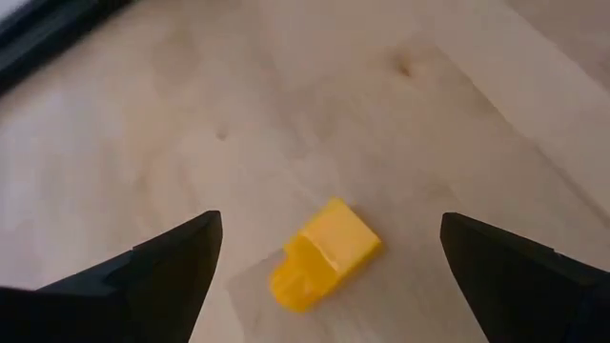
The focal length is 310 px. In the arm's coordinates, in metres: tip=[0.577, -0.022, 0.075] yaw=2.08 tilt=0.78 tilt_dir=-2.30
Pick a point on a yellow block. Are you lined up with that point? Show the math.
Yellow block: pixel (335, 243)
Going straight down, the gripper lands at: (355, 244)
Gap right in the image ~ -0.010 m
Gap up in the image ~ 0.001 m
Image right, in the arm's axes = (cos(yaw), sin(yaw)) = (cos(2.08), sin(2.08)) = (-0.487, 0.873)
Image up, in the arm's axes = (-sin(yaw), cos(yaw)) = (-0.873, -0.487)
Move = gap right * image right + gap up * image up = -0.010 * (-0.487, 0.873) + 0.001 * (-0.873, -0.487) = (0.004, -0.009) m
New position = tip + move = (0.577, -0.022) + (0.004, -0.009) = (0.581, -0.031) m
Distance to move = sqrt(0.004**2 + (-0.009)**2) = 0.010 m
Lined up (within 0.02 m)? 0.010 < 0.02, so yes
